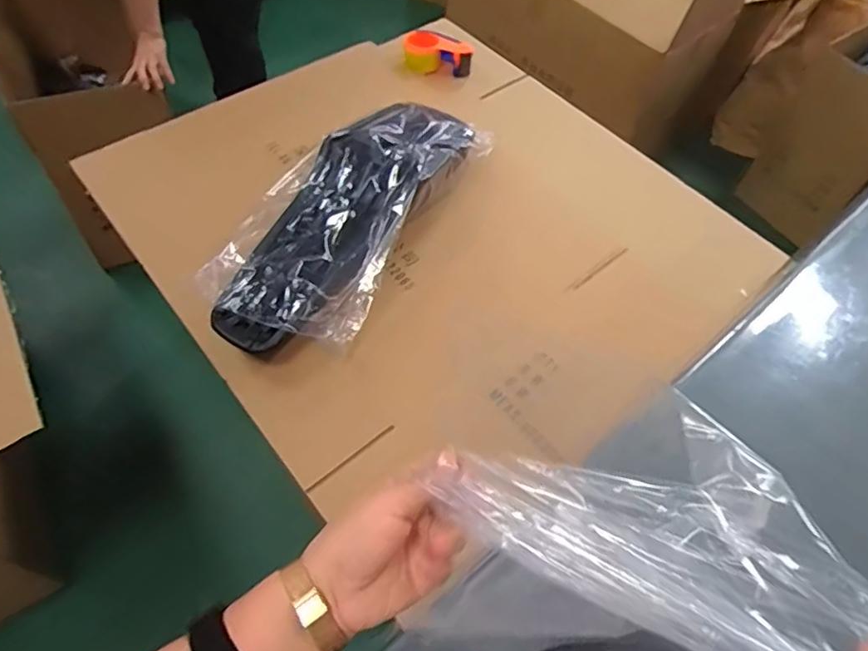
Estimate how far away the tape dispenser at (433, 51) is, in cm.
132.7
